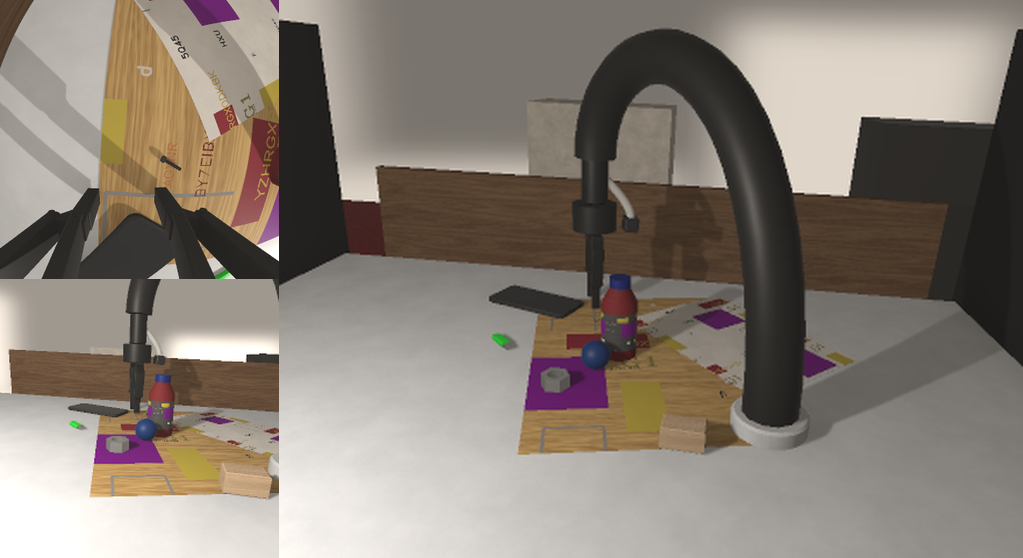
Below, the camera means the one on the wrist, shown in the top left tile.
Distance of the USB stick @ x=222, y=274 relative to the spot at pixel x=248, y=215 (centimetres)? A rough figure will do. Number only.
10
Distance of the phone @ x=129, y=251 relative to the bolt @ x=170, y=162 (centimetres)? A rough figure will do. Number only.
9
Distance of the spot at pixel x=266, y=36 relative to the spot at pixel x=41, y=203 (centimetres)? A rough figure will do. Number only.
31
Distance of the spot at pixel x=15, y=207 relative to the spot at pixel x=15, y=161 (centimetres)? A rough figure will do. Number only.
5
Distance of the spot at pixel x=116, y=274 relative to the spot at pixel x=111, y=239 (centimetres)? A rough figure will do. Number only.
6
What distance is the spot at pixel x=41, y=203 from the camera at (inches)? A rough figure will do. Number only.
5
